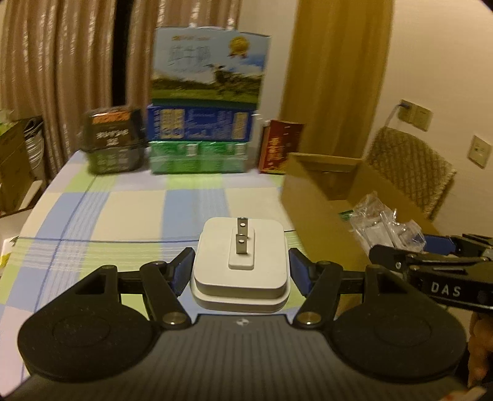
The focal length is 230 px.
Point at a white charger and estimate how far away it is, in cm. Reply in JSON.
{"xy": [240, 272], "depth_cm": 12.0}
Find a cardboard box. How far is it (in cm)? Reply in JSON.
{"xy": [331, 187], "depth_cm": 56.0}
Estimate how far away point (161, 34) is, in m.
0.40
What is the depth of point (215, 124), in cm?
56.0
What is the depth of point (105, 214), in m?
0.43
